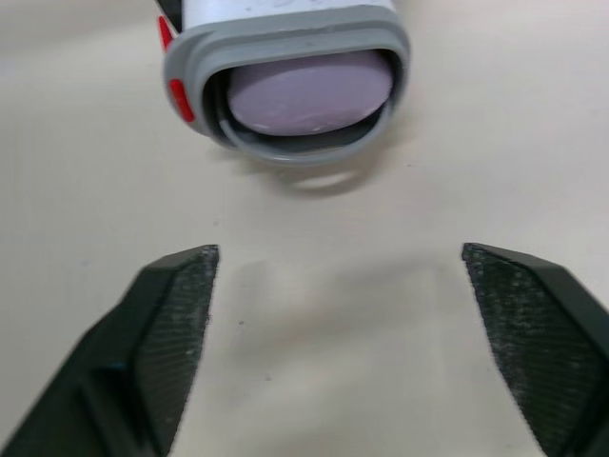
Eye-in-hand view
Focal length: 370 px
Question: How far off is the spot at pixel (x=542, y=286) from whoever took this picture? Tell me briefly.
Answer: Maybe 7.1 cm.

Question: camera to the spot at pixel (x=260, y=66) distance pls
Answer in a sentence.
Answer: It's roughly 9.7 cm from the lens.

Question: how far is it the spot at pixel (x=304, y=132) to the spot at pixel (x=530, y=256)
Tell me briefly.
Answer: Around 6.7 cm.

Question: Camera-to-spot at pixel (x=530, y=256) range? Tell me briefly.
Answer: Roughly 8.5 cm from the viewpoint.

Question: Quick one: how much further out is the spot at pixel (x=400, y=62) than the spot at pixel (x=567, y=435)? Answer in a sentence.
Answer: The spot at pixel (x=400, y=62) is farther by 3.7 cm.

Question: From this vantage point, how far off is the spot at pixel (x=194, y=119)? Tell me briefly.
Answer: Looks like 11.1 cm.

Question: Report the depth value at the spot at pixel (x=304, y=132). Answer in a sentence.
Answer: It's 10.9 cm away.

